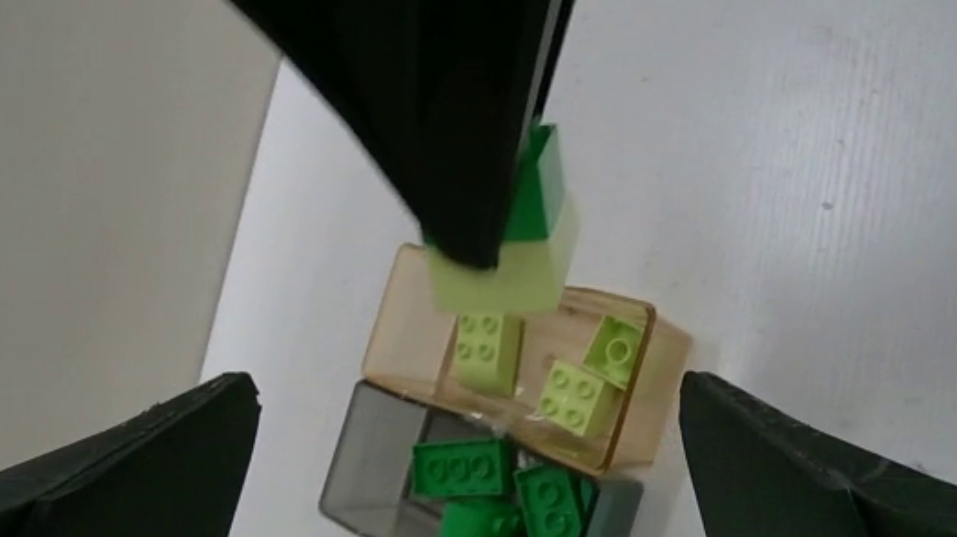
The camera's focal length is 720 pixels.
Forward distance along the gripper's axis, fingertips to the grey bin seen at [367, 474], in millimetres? Counting only the direction the gripper points, the grey bin seen at [367, 474] is ahead of the jaw tips by 111 millimetres.
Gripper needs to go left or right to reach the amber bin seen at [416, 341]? The amber bin seen at [416, 341] lies to the gripper's left.
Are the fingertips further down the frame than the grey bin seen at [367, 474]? No.
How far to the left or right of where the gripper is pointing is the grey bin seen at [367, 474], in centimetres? Compared with the fingertips, the grey bin seen at [367, 474] sits off to the side by 6.7 centimetres to the left.
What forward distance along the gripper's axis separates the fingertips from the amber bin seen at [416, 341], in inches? Looking down the gripper's axis, the fingertips are behind the amber bin seen at [416, 341] by 7.7 inches.
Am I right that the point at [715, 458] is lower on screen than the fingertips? Yes.
